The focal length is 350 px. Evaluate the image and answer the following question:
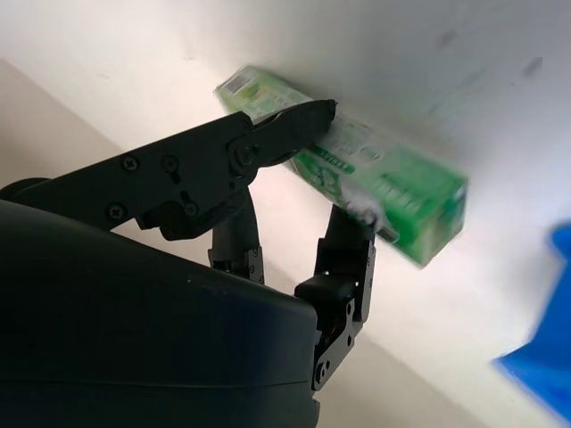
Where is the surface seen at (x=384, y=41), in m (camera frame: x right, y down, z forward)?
(0.034, -0.065, 0.131)

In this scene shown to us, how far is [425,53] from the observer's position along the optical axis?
124 millimetres

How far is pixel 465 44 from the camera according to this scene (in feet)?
0.369

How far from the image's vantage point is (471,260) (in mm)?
190

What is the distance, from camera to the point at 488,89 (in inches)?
4.70

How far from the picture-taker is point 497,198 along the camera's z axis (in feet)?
0.486

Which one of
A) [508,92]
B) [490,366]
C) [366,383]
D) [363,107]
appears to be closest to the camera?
[508,92]

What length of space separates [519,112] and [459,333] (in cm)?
19.7

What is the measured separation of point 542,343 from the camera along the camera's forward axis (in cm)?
12.3

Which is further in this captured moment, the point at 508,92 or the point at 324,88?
the point at 324,88

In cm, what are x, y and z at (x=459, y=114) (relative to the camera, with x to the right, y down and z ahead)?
(6.4, -3.8, 13.4)

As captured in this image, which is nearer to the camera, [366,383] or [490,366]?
[490,366]

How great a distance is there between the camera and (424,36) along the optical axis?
0.119m

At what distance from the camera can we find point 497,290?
0.194m

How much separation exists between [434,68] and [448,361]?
28.3 cm

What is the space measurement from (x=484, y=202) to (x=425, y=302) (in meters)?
0.133

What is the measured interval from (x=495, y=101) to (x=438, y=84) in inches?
0.82

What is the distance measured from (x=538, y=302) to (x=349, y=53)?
157 mm

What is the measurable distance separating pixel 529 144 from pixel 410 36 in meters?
0.057

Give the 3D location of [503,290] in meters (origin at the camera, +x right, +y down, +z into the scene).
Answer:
(0.116, 0.041, 0.191)

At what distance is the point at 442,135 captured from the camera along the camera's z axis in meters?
0.145

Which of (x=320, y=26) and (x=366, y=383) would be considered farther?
(x=366, y=383)

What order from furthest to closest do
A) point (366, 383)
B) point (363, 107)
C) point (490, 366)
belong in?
point (366, 383), point (490, 366), point (363, 107)
